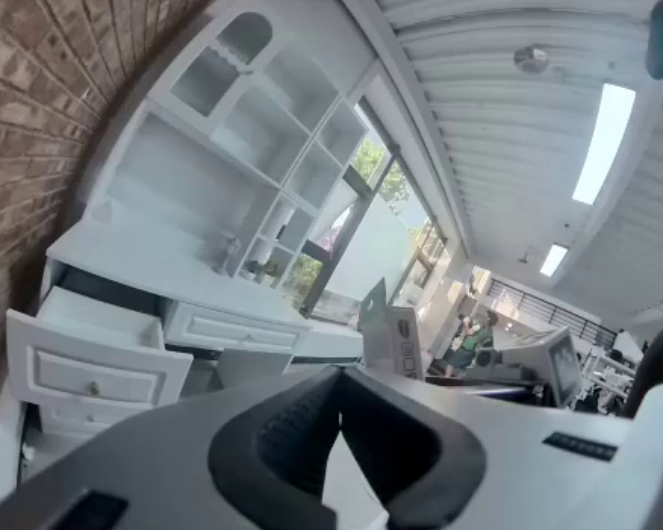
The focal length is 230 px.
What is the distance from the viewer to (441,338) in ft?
13.505

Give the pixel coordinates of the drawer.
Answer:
[82,356]

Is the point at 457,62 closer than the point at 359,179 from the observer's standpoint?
Yes

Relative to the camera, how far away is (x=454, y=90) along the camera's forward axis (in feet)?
5.255

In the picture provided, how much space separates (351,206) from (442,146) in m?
1.338

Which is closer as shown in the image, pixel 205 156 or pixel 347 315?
pixel 205 156

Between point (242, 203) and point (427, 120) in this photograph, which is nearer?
point (242, 203)

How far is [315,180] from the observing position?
4.521 ft

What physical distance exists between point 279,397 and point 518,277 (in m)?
5.227

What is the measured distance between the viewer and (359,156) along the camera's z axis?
2.190 m

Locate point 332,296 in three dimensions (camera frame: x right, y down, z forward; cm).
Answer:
(0.8, 37.0, 269.8)

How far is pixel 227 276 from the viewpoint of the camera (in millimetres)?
1077

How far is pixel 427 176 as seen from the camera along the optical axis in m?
2.707

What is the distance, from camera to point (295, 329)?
100.6 centimetres

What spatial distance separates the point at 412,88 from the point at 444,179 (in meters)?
1.344

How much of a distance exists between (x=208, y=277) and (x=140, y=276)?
1.138 ft

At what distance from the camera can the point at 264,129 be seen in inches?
44.80

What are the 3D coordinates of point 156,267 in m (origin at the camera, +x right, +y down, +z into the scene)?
(-0.612, 0.011, 0.692)
